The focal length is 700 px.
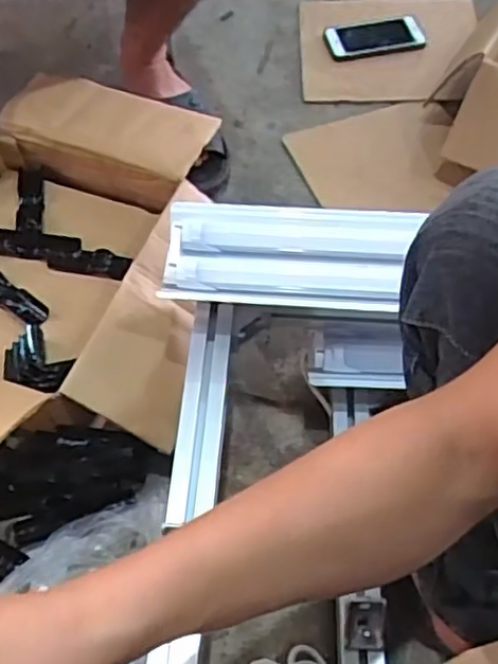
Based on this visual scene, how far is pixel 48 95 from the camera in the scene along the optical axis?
924 mm

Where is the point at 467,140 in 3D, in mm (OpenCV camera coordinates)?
(295, -258, 957)

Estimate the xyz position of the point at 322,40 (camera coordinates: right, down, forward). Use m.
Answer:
(0.123, -0.488, 1.191)

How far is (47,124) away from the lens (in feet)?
2.977

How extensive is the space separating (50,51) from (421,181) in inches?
28.47

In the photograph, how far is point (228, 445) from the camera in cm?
80.4

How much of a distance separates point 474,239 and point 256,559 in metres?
0.219

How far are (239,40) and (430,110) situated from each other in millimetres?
381

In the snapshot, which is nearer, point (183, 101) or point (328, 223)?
point (328, 223)

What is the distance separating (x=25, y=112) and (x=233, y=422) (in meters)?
0.480

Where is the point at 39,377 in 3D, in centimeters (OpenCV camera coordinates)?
(-22.5, 4.9, 74.2)

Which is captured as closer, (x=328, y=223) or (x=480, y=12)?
(x=328, y=223)

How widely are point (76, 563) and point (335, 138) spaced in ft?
2.391

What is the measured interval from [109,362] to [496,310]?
0.437 metres

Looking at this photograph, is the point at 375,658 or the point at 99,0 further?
the point at 99,0

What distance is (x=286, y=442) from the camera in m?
0.805

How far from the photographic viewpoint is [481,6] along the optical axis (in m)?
1.234

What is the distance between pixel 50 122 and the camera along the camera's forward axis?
90.8 centimetres

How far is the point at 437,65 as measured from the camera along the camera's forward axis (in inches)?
45.81

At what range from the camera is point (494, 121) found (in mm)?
945

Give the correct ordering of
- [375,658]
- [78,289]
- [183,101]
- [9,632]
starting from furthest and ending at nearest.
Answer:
[183,101]
[78,289]
[375,658]
[9,632]

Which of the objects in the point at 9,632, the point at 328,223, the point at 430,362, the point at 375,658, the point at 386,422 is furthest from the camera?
the point at 328,223

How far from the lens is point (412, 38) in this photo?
3.889 feet
